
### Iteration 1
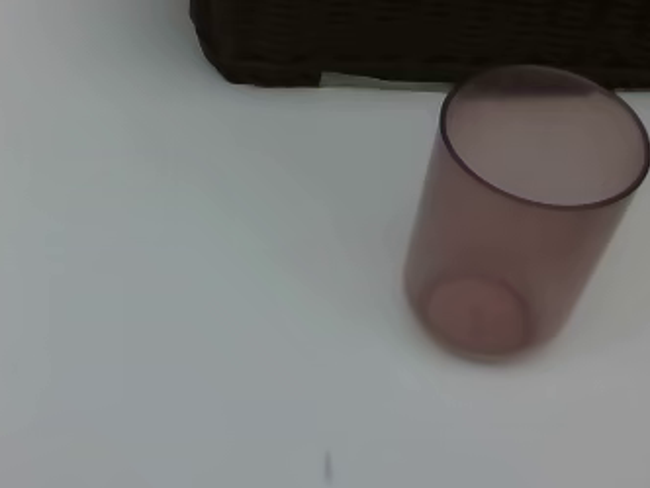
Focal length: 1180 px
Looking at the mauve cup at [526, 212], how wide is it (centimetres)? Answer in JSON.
{"answer_cm": 6.6}

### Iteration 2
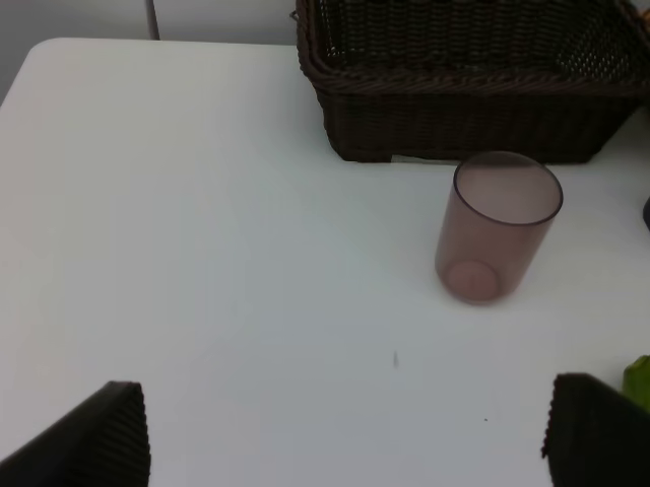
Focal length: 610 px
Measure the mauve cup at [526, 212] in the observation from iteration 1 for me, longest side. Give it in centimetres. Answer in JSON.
{"answer_cm": 10.6}
